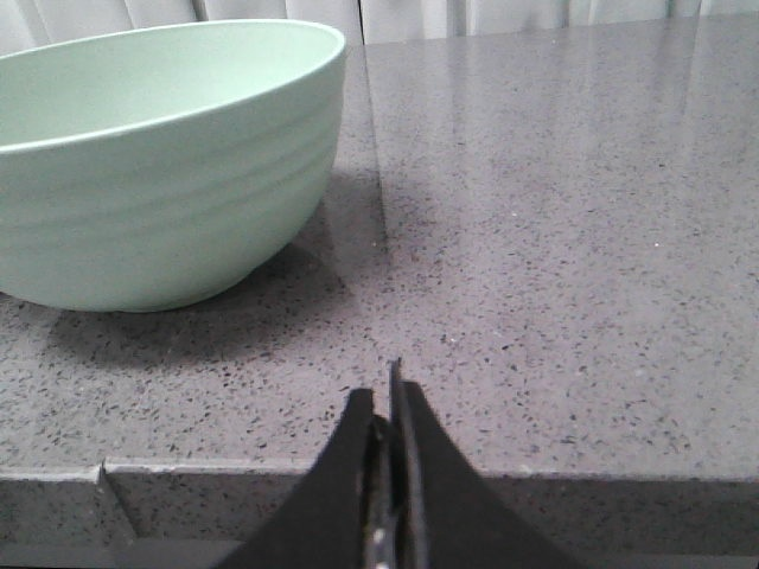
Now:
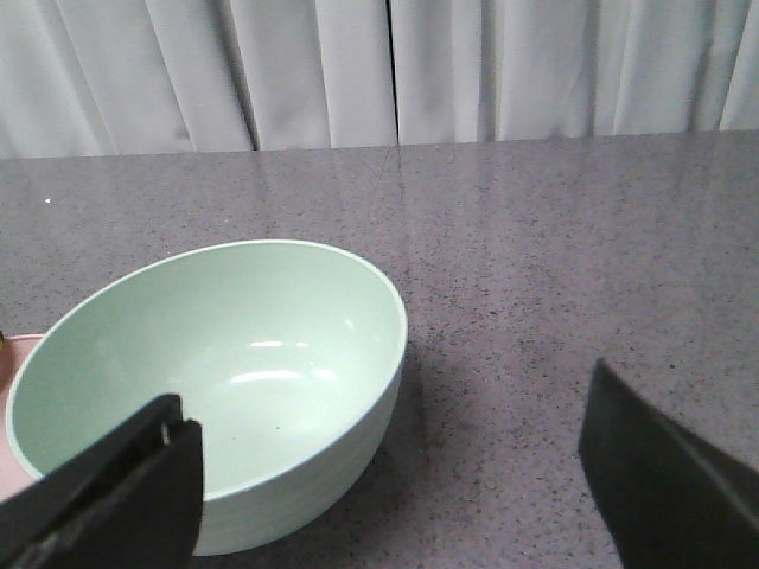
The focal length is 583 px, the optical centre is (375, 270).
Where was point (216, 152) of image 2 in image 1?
hidden
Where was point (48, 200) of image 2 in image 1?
out of view
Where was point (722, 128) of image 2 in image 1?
[703, 13]
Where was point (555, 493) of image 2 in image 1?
[529, 263]
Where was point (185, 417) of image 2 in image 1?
on the gripper
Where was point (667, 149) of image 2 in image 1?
[646, 29]
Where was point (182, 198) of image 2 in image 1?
hidden
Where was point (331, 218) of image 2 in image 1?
hidden
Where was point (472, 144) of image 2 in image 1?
[441, 39]
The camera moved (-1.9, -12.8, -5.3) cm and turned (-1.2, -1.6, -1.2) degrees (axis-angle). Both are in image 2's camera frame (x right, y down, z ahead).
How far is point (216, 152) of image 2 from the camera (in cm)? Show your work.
Same point in image 1: hidden, so can't triangulate
Estimated depth ≈ 80.7 cm
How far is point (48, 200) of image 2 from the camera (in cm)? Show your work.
Same point in image 1: out of view, so can't triangulate
Estimated depth ≈ 72.2 cm
